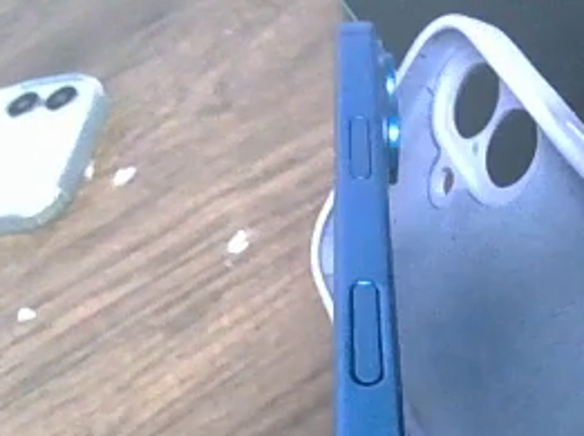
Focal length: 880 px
3D dist pixel (x=202, y=68) to pixel (x=106, y=119) = 4.3 cm
viewer distance to pixel (x=5, y=240) = 33.2 cm
closer: pixel (x=200, y=19) or pixel (x=112, y=195) = pixel (x=112, y=195)
pixel (x=52, y=92) depth (from camera) = 36.4 cm
